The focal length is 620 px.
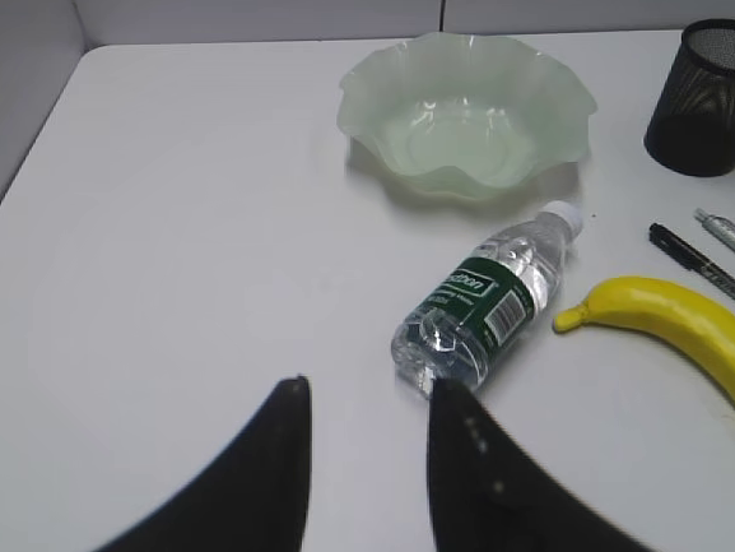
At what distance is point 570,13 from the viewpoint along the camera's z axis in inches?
26.97

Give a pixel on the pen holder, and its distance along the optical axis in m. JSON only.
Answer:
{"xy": [710, 97], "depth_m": 0.490}

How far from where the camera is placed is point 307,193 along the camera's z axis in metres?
0.53

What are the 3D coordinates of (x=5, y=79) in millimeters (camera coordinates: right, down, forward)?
(-315, -171, 539)

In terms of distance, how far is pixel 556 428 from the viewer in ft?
1.26

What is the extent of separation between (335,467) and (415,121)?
34.4 cm

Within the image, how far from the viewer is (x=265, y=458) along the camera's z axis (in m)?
0.09

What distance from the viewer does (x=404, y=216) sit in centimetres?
50.7

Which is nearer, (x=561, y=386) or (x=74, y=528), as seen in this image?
(x=74, y=528)

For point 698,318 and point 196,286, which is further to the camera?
point 196,286

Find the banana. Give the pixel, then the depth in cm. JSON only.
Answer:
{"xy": [673, 323], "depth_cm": 40.5}

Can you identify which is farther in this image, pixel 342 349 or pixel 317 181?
pixel 317 181

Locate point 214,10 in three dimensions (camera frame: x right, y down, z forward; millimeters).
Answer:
(-164, -285, 665)

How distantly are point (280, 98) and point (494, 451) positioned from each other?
57.7 cm

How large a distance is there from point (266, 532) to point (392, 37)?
27.09 inches

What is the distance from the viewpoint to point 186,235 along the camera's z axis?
1.620ft

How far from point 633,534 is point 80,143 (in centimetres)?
53.5

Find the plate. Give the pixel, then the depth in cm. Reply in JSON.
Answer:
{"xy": [468, 115], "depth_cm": 59.2}

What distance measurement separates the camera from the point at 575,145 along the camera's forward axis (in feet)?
1.65

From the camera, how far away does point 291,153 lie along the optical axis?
0.56 metres
